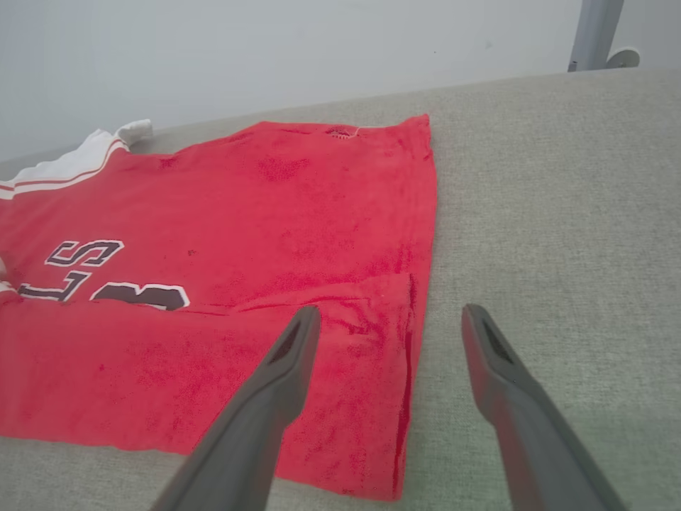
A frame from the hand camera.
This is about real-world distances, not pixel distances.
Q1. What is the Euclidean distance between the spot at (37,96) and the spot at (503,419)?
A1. 790 millimetres

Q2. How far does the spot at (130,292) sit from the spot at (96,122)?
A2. 518 millimetres

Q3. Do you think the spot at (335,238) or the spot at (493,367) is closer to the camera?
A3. The spot at (493,367)

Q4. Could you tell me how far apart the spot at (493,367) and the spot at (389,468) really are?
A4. 96 millimetres

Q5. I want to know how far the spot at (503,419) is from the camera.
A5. 72 millimetres

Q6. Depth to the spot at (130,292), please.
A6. 250 millimetres

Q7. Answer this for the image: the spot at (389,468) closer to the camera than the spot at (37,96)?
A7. Yep

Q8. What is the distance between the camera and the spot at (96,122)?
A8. 620 millimetres

